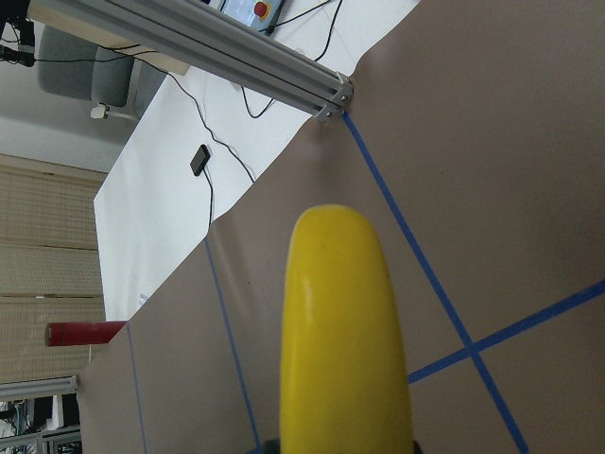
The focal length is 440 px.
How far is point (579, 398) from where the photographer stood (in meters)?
0.380

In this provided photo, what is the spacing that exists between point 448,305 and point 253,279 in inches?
13.87

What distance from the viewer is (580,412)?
378 mm

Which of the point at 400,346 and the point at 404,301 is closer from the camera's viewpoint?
the point at 400,346

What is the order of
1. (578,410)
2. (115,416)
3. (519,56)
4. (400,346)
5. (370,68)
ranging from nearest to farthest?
(400,346) → (578,410) → (519,56) → (370,68) → (115,416)

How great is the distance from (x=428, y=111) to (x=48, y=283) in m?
1.982

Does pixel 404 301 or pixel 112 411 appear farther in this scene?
pixel 112 411

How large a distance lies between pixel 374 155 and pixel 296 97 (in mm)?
130

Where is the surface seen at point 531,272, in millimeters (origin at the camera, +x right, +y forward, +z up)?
(221, 421, -46)

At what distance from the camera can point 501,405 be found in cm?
42.8

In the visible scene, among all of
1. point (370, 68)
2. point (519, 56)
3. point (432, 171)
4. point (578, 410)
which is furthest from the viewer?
point (370, 68)

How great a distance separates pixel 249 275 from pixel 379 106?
1.157 ft

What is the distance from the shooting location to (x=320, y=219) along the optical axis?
15.3 cm

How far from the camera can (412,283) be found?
515mm

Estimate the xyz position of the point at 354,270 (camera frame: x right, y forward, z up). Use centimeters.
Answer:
(1.6, 13.4, -1.4)

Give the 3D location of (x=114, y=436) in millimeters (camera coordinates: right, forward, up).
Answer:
(-462, 1068, -519)

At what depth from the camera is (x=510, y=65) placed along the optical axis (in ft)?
1.504

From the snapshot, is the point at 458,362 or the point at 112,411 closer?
the point at 458,362

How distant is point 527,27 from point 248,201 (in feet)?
1.598

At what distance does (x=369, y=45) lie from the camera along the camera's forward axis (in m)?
0.745

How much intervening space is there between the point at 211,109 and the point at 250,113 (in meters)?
0.177

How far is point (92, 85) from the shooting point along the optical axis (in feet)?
7.380

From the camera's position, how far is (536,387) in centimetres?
40.6
